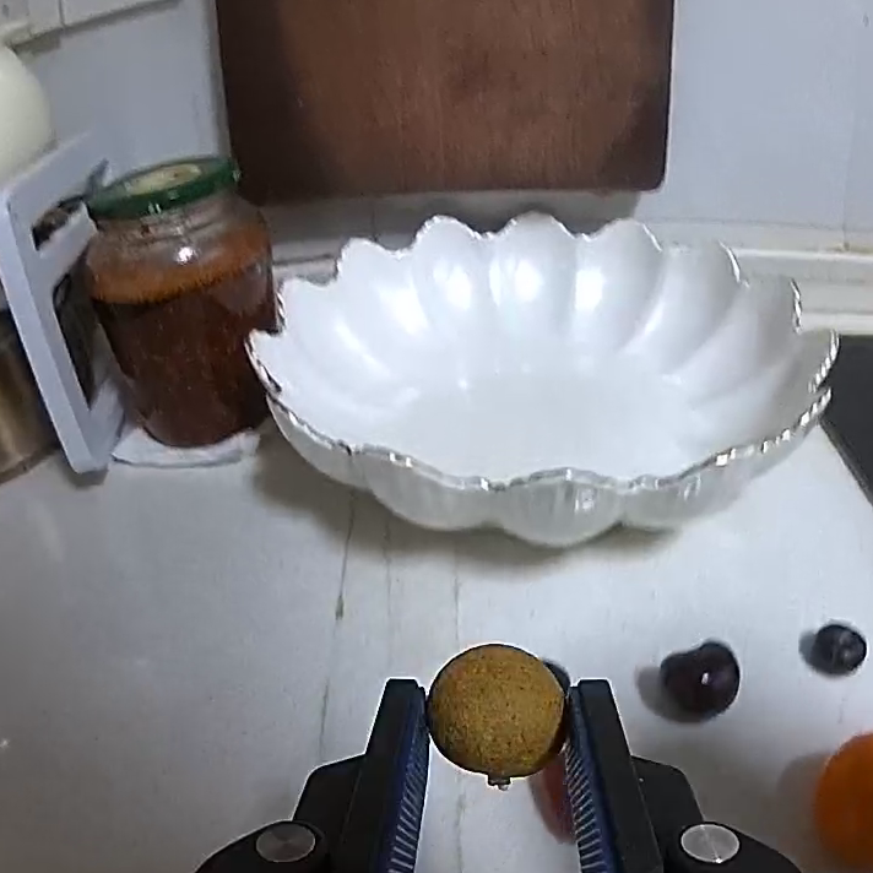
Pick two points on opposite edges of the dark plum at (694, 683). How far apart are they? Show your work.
True span: about 2.7 cm
Opposite edges: (665, 694), (738, 668)
Span in the image = sqrt((738 - 665)^2 + (694 - 668)^2) = 77 px
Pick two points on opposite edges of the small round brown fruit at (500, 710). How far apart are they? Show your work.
True span: about 2.1 cm
Opposite edges: (467, 771), (531, 655)
Span in the image = sqrt((531 - 467)^2 + (771 - 655)^2) = 132 px
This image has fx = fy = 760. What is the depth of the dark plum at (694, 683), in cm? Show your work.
Distance = focal length * true span / span in the image = 760 * 2.7 / 77 = 26.6 cm
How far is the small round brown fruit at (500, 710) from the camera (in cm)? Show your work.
Distance = focal length * true span / span in the image = 760 * 2.1 / 132 = 12.1 cm
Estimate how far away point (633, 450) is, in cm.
36.9
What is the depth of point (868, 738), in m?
0.21
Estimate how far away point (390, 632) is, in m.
0.30
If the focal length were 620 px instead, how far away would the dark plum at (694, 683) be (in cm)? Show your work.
Distance = focal length * true span / span in the image = 620 * 2.7 / 77 = 21.7 cm
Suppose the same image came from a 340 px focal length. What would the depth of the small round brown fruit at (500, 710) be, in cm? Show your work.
Distance = focal length * true span / span in the image = 340 * 2.1 / 132 = 5.4 cm
